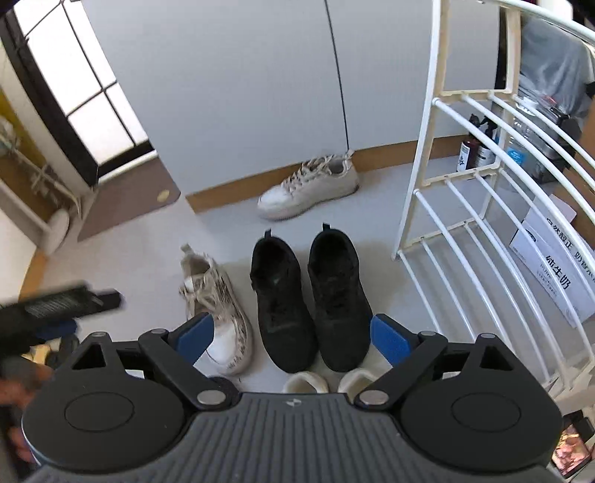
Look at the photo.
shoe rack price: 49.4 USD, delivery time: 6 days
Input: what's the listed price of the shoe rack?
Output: The shoe rack is listed at 49.4 USD.
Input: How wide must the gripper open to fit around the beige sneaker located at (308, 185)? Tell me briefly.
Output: Probably around 0.105m.
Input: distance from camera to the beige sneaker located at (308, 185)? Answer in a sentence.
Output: It's about 0.681m away.
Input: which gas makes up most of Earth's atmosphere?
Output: Nitrogen makes up most of it, at about 78 percent.
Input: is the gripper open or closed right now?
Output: open
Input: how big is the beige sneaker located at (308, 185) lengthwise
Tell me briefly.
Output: Around 0.274m, longest side.
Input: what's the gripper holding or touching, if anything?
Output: It doesn't appear to be holding anything.
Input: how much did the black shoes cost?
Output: can't tell from the photo
